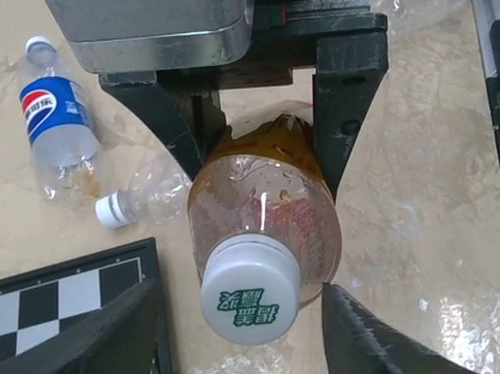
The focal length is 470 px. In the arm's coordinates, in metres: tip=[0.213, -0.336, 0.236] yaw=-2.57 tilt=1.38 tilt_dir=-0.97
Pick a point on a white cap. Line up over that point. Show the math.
White cap: at (252, 276)
Where the gripper would land: (238, 296)
Gap right in the picture ~ 0.008 m
Gap up in the picture ~ -0.001 m
Picture right, in the arm's axes = (cos(yaw), sin(yaw)) = (cos(-2.57), sin(-2.57)) = (-0.841, -0.541)
Picture up, in the arm's axes = (-sin(yaw), cos(yaw)) = (0.541, -0.841)
Move = gap right * picture right + gap up * picture up = 0.008 * (-0.841, -0.541) + (-0.001) * (0.541, -0.841) = (-0.007, -0.003) m
New position = tip + move = (0.213, -0.336) + (-0.007, -0.003) = (0.206, -0.339) m
Length of the move = sqrt((-0.007)**2 + (-0.003)**2) = 0.008 m
Lined up already (within 0.02 m)? 0.008 < 0.02, so yes
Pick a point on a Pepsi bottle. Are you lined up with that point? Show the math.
Pepsi bottle: at (66, 149)
Where the gripper would land: (238, 296)
Gap right in the picture ~ -0.207 m
Gap up in the picture ~ 0.225 m
Picture right, in the arm's axes = (cos(yaw), sin(yaw)) = (cos(-2.57), sin(-2.57)) = (-0.841, -0.541)
Picture up, in the arm's axes = (-sin(yaw), cos(yaw)) = (0.541, -0.841)
Move = gap right * picture right + gap up * picture up = -0.207 * (-0.841, -0.541) + 0.225 * (0.541, -0.841) = (0.296, -0.077) m
New position = tip + move = (0.213, -0.336) + (0.296, -0.077) = (0.509, -0.413) m
Length of the move = sqrt(0.296**2 + (-0.077)**2) = 0.306 m
Lined up (within 0.02 m)? 0.306 >= 0.02, so no
